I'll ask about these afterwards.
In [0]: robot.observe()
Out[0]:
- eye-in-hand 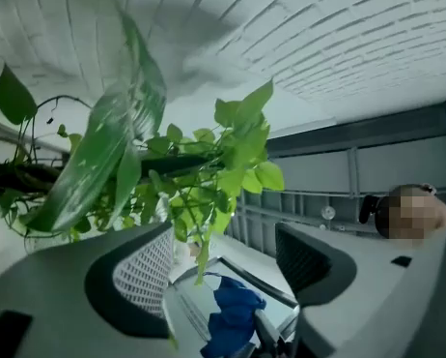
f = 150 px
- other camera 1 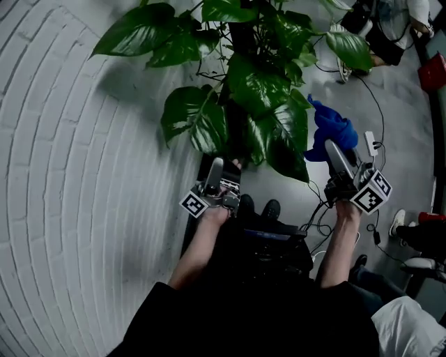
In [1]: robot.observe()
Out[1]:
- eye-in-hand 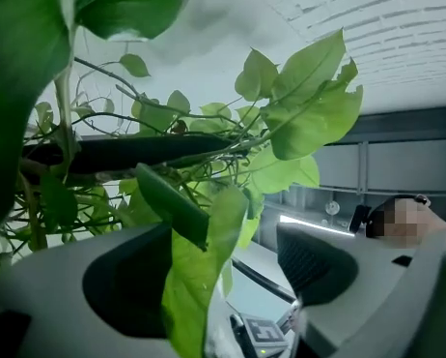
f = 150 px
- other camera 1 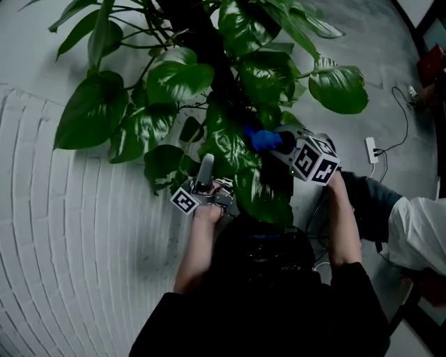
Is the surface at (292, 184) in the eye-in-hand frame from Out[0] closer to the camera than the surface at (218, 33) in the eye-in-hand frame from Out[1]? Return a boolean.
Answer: False
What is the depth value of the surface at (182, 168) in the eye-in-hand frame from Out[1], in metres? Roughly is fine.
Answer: ~0.33 meters.
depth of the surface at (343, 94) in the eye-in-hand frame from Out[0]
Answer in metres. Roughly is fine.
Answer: ~0.65 meters.
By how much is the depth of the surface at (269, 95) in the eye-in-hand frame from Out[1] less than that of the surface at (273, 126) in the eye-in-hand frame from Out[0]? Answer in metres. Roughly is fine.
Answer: 1.15 meters.
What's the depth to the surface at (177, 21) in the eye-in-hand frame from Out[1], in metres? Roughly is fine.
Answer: ~0.22 meters.
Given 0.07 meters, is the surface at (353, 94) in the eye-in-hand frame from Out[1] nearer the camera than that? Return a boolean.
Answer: False
